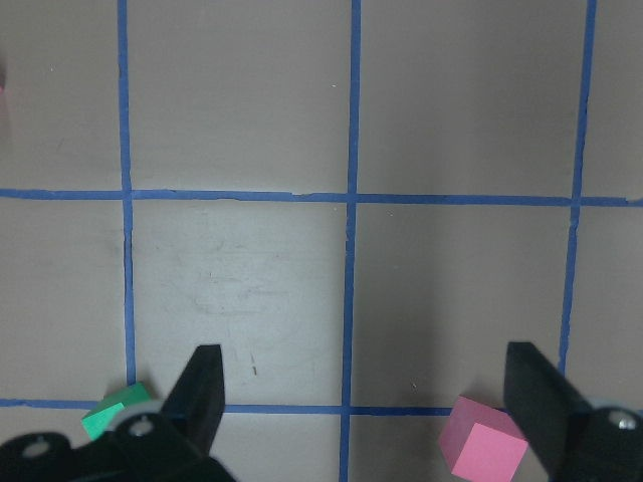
- Compute the norm of the vector from the spot at (466, 313) to the spot at (235, 17).
a. 397 mm
b. 627 mm
c. 251 mm
d. 990 mm
- a. 397 mm
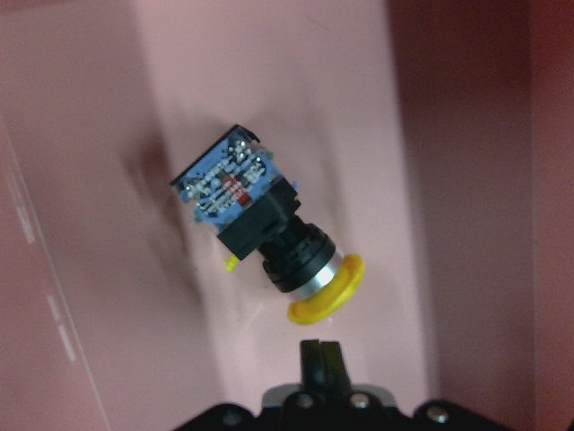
- Compute the norm of the vector from the spot at (529, 141) to the spot at (31, 159).
a. 212 mm
b. 123 mm
- a. 212 mm
